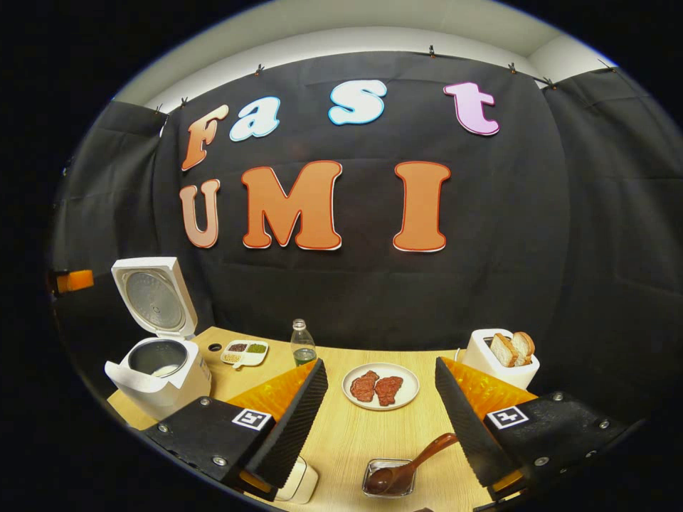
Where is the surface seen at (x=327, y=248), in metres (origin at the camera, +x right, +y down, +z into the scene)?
(-0.043, -0.026, 0.689)

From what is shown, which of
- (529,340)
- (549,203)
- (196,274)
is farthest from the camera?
(196,274)

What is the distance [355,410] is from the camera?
41.2 cm

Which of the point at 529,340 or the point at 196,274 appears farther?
the point at 196,274

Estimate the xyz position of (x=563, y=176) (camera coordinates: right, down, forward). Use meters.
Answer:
(0.753, -0.338, 0.458)

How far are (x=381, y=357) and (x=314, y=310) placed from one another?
0.28 meters

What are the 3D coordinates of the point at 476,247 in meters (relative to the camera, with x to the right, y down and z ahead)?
(0.397, -0.033, 0.591)

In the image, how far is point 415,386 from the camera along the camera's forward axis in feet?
1.49

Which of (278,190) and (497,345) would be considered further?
(278,190)

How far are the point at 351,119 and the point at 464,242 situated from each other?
1.814ft

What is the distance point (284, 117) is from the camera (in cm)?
62.5

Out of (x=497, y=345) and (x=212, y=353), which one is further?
(x=212, y=353)

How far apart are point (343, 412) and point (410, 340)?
38.3 centimetres

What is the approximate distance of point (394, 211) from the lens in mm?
624

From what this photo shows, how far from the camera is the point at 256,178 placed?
2.259 ft

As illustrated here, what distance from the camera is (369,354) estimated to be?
2.161ft

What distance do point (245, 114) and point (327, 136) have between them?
1.237ft

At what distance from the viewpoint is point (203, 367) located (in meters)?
0.44

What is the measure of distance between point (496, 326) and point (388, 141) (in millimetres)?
773

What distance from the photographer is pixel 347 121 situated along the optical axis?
0.59 metres

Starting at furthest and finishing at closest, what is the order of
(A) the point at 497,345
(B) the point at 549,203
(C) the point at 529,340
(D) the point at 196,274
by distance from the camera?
(D) the point at 196,274
(B) the point at 549,203
(A) the point at 497,345
(C) the point at 529,340

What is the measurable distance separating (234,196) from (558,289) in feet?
4.03

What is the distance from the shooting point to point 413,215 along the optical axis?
0.61 m
